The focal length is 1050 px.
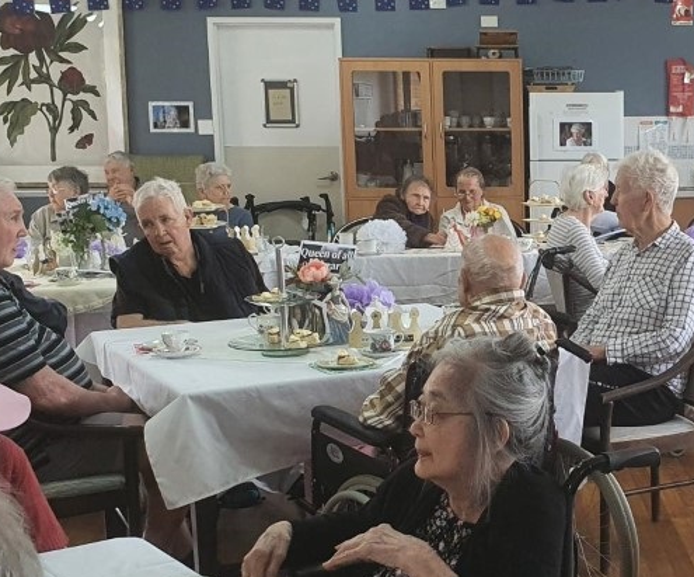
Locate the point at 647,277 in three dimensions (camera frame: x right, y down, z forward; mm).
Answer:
(1018, -38, 3639)

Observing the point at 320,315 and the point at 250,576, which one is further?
the point at 320,315

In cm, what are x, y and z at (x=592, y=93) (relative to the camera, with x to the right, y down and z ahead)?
(208, -165, 907)

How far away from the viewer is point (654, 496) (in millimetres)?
3856

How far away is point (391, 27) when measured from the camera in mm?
8925

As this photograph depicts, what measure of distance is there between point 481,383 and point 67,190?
214 inches

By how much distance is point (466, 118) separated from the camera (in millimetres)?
8793

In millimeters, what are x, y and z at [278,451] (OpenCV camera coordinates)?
(-203, 479, 3100)

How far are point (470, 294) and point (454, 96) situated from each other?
238 inches

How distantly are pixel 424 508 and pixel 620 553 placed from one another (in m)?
1.03

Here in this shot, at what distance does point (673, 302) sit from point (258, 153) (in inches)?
230

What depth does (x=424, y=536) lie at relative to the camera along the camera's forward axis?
1.98 m

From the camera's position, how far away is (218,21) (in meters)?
8.69

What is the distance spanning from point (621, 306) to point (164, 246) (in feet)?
5.73

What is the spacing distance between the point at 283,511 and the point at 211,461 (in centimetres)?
108

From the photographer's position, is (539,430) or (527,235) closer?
(539,430)

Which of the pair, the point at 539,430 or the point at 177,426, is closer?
the point at 539,430

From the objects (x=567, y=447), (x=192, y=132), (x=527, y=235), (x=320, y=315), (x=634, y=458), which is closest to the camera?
(x=634, y=458)

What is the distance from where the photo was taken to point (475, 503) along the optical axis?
1.88 m

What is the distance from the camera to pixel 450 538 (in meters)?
1.92

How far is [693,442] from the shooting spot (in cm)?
343

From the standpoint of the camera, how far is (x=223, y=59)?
880 cm

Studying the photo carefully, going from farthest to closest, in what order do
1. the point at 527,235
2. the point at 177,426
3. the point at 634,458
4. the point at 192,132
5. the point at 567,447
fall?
the point at 192,132 > the point at 527,235 > the point at 177,426 > the point at 567,447 > the point at 634,458
